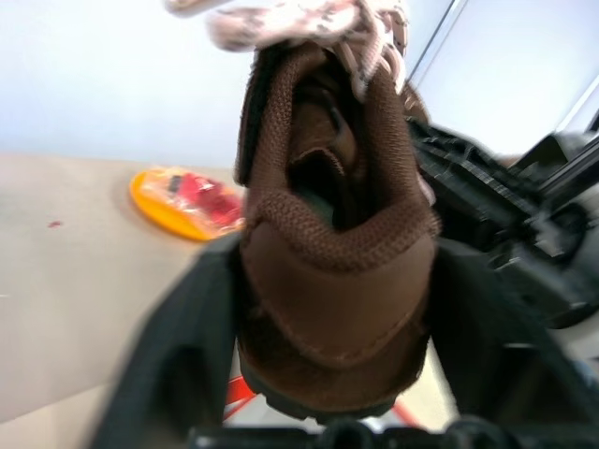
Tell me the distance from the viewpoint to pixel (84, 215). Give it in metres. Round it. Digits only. 0.44
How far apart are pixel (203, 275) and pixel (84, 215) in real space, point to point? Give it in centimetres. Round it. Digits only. 44
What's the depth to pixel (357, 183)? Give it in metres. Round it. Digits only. 0.08
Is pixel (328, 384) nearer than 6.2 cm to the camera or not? no
